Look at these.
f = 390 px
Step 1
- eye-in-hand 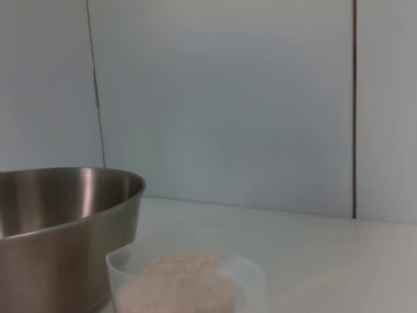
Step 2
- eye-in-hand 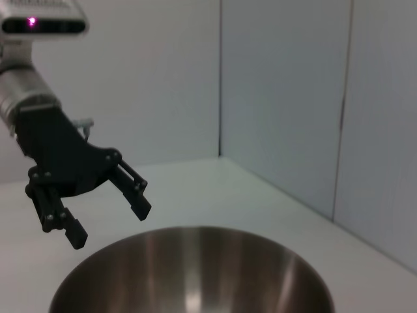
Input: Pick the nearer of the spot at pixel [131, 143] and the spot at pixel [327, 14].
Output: the spot at pixel [327, 14]
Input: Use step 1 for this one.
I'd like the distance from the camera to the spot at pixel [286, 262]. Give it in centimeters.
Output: 39.4 cm
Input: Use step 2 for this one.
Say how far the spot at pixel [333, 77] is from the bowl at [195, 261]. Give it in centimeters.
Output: 32.7 cm
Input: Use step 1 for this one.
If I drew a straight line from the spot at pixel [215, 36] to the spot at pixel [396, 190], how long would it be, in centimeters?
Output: 29.3 cm
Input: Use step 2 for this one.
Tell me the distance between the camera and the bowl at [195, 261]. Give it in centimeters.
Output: 40.8 cm
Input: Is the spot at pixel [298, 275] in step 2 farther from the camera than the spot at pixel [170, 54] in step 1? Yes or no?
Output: no
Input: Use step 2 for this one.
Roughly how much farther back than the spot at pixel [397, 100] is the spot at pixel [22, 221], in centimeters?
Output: 13.0 cm
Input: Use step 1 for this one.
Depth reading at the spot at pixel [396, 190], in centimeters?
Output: 46.1 cm
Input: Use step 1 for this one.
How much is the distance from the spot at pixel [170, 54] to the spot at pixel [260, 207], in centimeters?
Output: 24.7 cm
